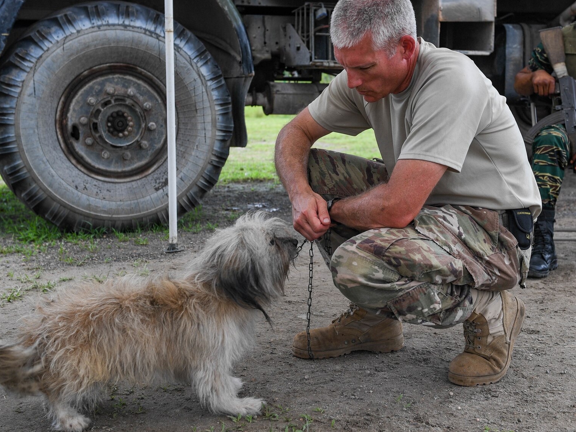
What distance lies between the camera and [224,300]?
8.75 ft

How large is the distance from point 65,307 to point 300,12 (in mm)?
4214

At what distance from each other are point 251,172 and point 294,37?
125 inches

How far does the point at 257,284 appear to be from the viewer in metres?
2.63

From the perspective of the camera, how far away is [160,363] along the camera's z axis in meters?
2.59

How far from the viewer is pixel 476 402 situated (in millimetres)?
2812

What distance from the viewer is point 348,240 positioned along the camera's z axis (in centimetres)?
283

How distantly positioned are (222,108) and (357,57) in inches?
120

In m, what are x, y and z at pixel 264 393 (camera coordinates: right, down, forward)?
(-0.10, 0.76, 2.93)

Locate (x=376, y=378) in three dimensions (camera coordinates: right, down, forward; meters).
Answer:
(0.40, 0.73, 3.07)

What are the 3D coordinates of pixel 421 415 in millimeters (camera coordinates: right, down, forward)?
(532, 792, 2698)

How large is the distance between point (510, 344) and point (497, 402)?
359mm

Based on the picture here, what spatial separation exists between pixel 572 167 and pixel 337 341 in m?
2.51

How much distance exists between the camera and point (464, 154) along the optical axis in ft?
8.96

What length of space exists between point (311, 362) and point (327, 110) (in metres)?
1.23

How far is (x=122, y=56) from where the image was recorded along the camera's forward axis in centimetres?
543

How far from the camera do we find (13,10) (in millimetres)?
4978

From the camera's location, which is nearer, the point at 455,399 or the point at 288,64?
the point at 455,399

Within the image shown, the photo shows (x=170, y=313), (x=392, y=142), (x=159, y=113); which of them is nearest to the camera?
(x=170, y=313)

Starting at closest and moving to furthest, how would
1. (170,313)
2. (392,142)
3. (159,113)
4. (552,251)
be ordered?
(170,313) → (392,142) → (552,251) → (159,113)

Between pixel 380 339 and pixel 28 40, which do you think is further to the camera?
pixel 28 40

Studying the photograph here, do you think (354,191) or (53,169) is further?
(53,169)

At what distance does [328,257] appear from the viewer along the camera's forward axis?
10.8 ft
